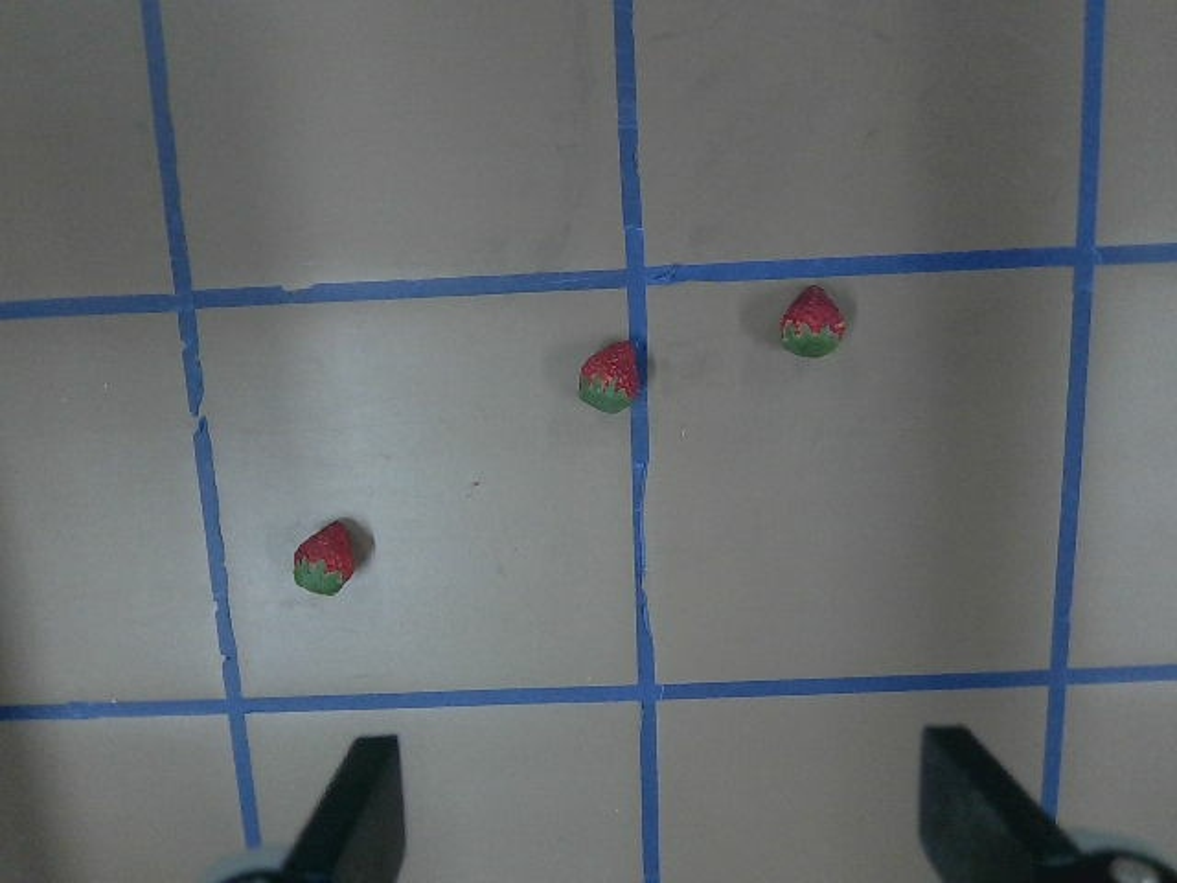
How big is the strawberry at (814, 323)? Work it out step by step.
Actual size ≈ 3.1 cm
Edges: (789, 349), (834, 305)
Apparent size = √((834 - 789)² + (349 - 305)²) = 63 px
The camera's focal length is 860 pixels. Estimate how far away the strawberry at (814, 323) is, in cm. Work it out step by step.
Depth = focal length · actual size / apparent size = 860 · 3.1 / 63 = 42.3 cm
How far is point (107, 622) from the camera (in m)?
0.49
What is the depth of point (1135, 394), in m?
0.46
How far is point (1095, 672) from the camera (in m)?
0.49
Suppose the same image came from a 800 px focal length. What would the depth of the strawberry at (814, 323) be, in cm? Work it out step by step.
Depth = focal length · actual size / apparent size = 800 · 3.1 / 63 = 39.4 cm
